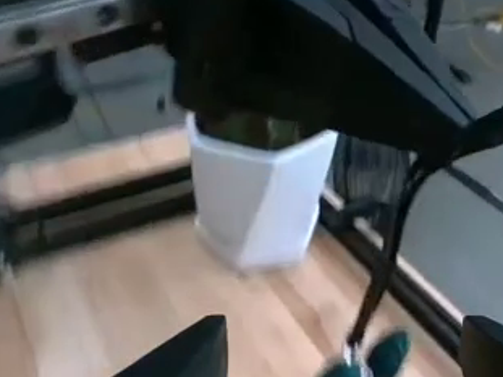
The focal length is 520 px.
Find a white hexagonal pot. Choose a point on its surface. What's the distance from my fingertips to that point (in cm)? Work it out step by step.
Where the fingertips would meet: at (355, 332), depth ≈ 10.9 cm
White hexagonal pot: at (259, 194), depth ≈ 45.2 cm
Ahead = object depth - fingertip depth = 45.2 - 10.9 = 34.3 cm
Right of the fingertips ≈ -4.9 cm
Down from the fingertips ≈ -6.0 cm
Straight-line distance = √(ahead² + right² + down²) = √(34.3² + (-4.9)² + (-6.0)²) = 35.2 cm
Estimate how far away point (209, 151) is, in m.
0.436
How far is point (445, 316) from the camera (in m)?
0.471
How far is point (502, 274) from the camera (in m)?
1.795
